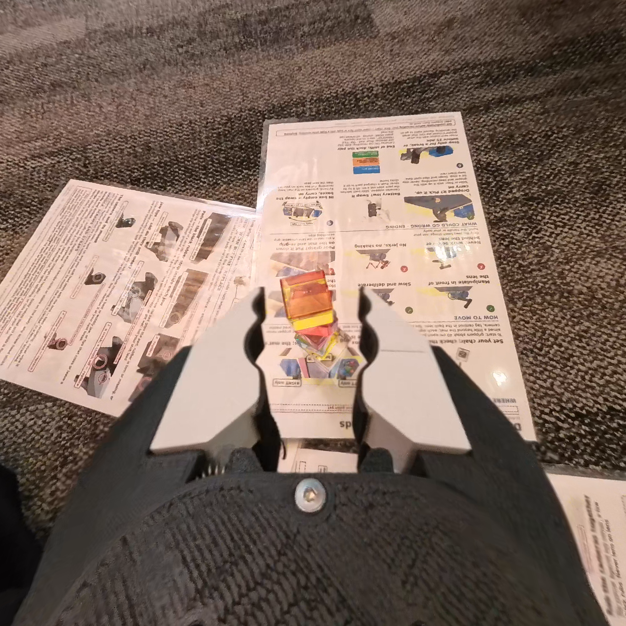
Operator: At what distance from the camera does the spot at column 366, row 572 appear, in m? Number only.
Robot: 0.041
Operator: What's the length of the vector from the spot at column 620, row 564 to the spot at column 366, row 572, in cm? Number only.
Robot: 34.3
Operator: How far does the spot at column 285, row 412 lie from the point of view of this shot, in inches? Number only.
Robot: 10.5
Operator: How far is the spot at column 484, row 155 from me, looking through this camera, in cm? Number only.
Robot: 35.6
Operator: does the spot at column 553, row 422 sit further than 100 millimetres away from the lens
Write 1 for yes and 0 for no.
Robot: 1
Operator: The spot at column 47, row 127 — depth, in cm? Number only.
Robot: 43.5
